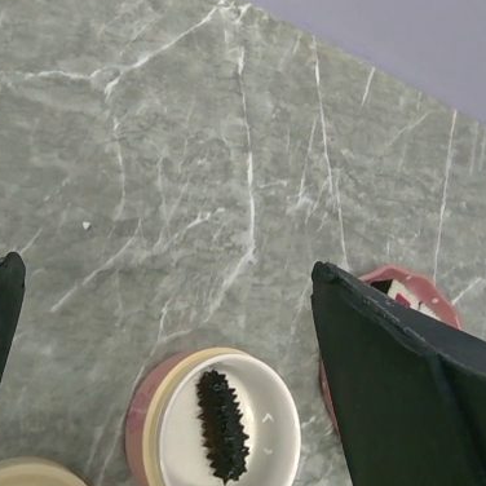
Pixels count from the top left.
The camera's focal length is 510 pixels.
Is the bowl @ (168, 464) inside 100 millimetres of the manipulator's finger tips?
no
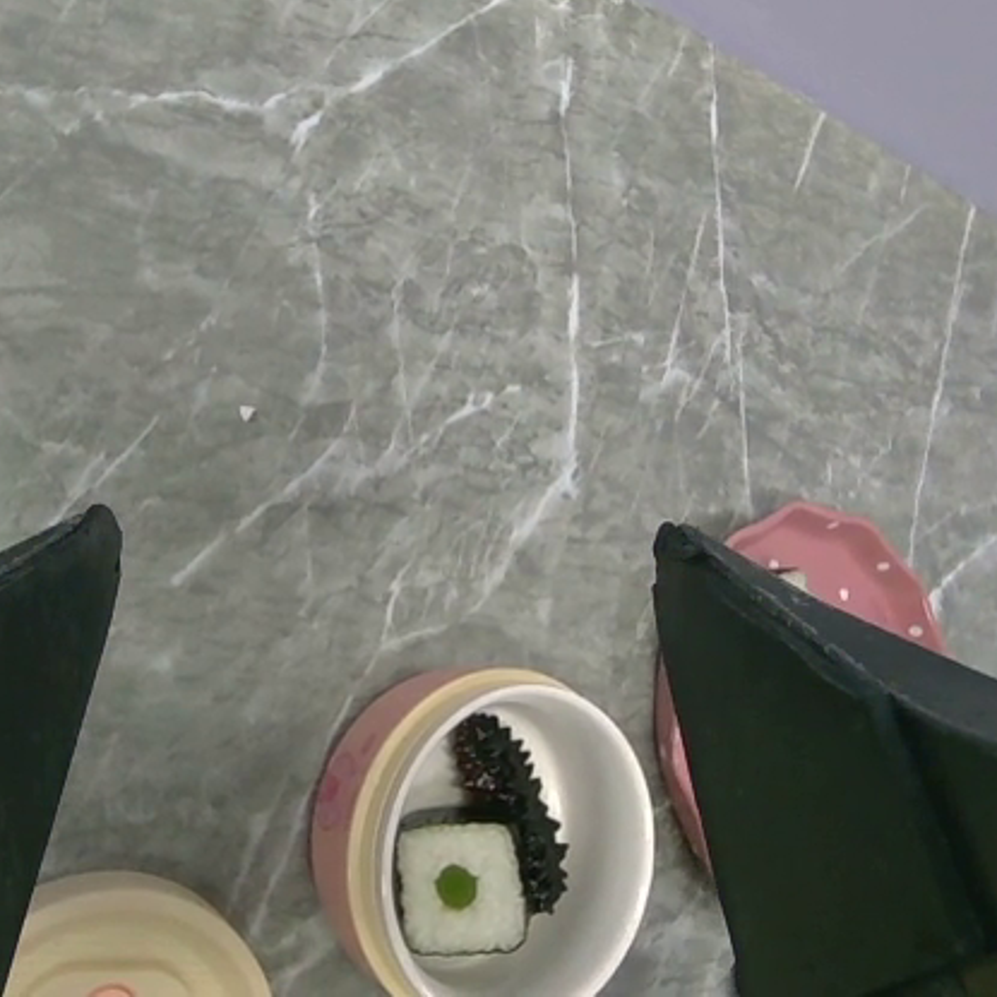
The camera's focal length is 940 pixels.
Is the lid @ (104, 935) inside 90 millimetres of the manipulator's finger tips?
no
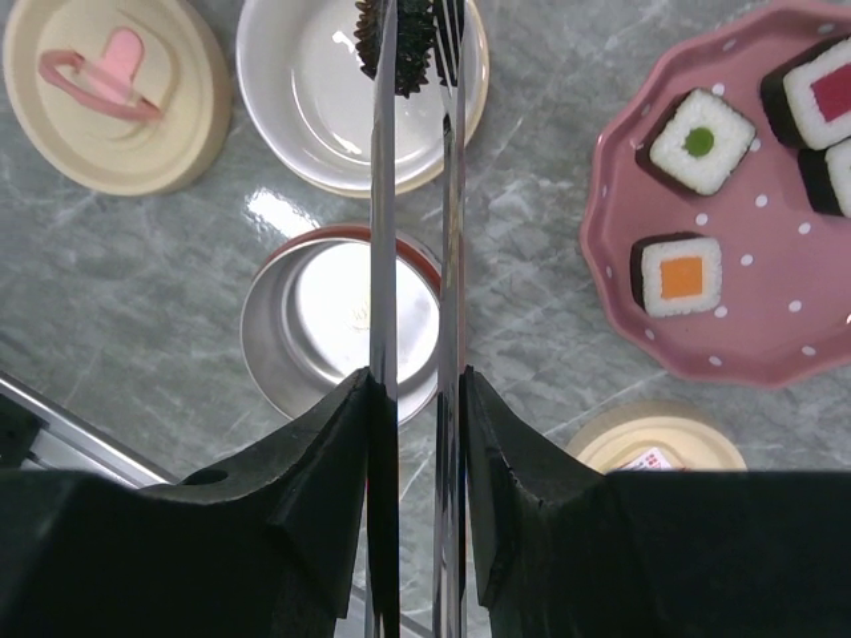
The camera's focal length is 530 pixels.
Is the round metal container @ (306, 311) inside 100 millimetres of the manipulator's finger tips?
no
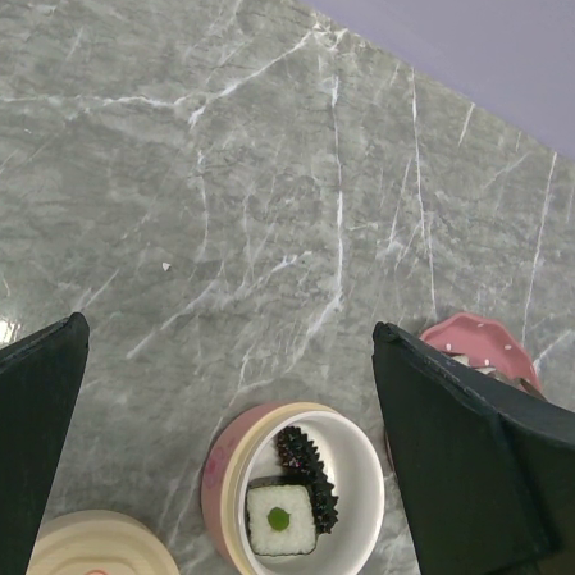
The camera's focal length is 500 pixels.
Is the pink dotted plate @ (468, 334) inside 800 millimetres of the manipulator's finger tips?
yes
